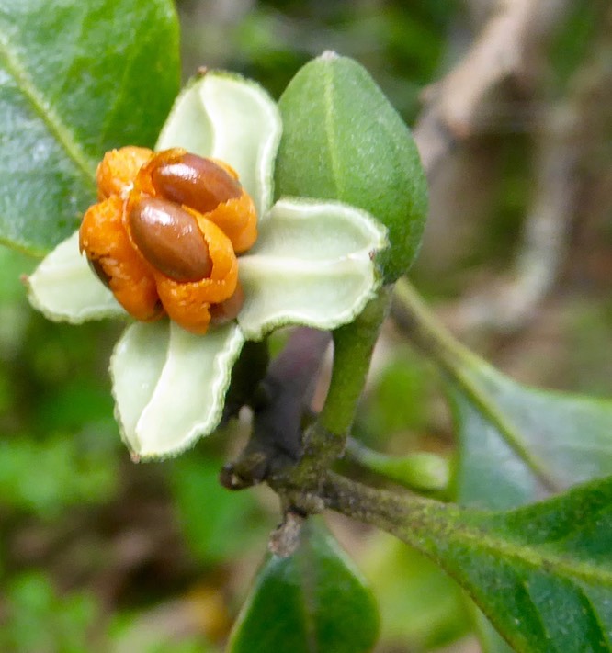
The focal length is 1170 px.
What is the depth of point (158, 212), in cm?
7.4
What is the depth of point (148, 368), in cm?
8.1
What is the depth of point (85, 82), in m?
0.093
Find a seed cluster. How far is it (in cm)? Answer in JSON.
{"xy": [169, 234], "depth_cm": 7.4}
